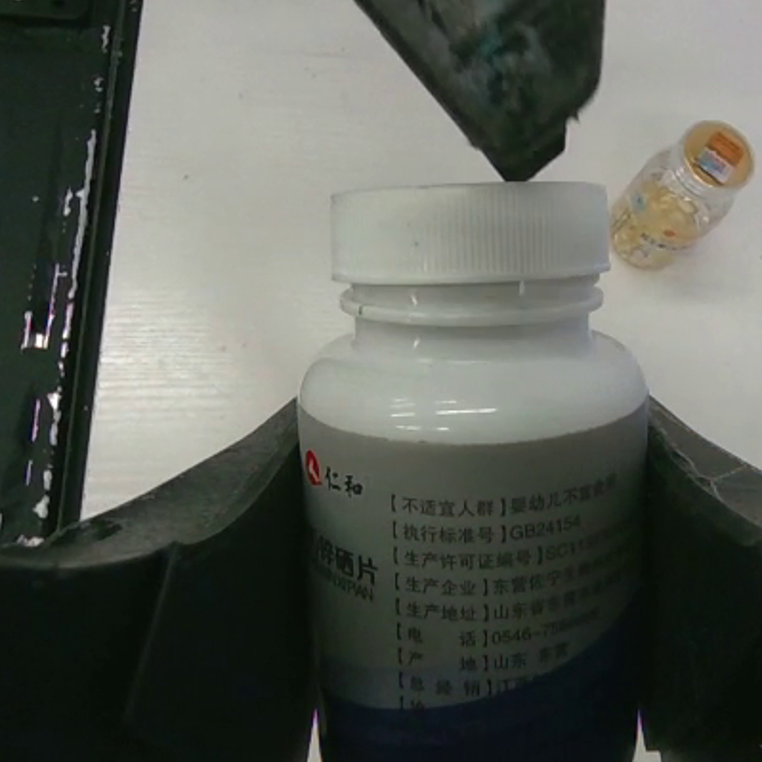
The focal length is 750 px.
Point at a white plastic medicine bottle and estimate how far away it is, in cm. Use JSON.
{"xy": [472, 495], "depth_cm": 8.6}
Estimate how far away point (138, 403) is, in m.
0.358
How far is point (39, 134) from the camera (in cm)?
38.9
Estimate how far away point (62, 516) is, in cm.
33.4
